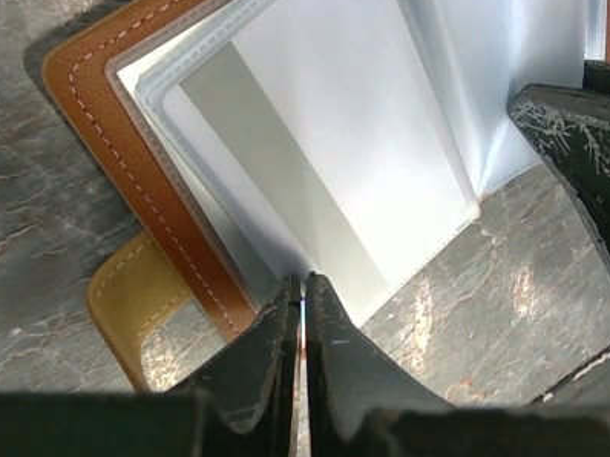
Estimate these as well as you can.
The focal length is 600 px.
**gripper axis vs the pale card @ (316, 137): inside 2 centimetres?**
no

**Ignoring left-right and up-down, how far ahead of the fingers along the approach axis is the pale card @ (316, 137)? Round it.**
Around 2 centimetres to go.

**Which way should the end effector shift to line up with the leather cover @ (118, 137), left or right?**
Left.

